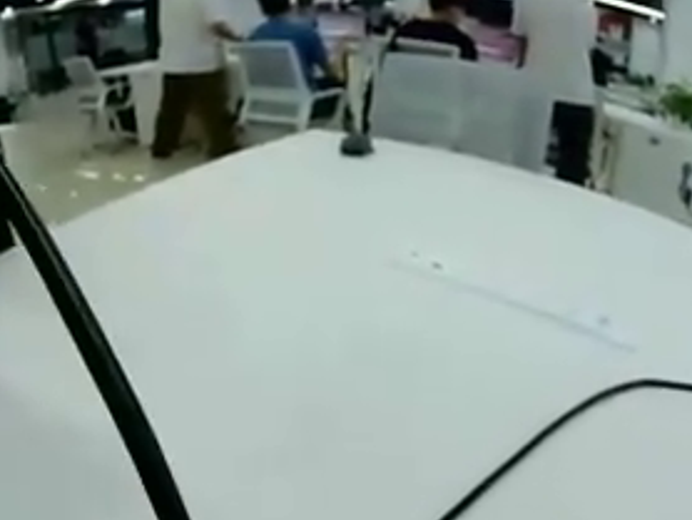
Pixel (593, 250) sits 72 centimetres from the camera.
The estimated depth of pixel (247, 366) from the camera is 41 centimetres.
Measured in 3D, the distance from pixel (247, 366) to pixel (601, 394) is 31 centimetres.
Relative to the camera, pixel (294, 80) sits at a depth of 272 centimetres.
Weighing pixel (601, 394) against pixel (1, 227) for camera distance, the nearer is pixel (601, 394).
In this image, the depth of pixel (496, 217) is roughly 78 centimetres.
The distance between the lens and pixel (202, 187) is 85 centimetres.
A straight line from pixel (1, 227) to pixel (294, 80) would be 222 centimetres long.
